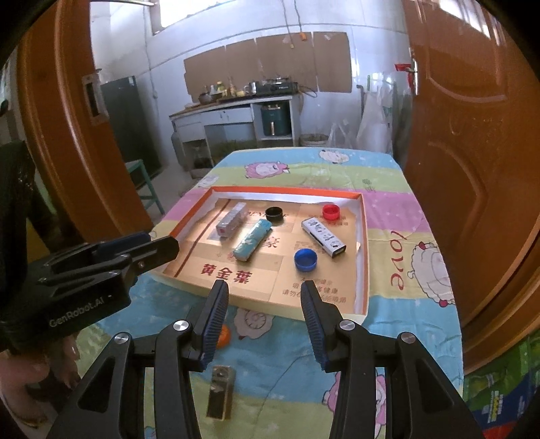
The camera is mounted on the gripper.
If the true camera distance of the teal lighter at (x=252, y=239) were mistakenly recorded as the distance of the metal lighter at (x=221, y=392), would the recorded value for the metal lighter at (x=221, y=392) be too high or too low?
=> too high
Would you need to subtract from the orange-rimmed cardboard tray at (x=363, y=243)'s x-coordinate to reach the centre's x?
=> yes
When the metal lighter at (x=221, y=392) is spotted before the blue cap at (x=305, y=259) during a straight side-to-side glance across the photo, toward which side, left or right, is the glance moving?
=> right
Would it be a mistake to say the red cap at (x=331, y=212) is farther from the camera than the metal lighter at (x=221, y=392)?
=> no
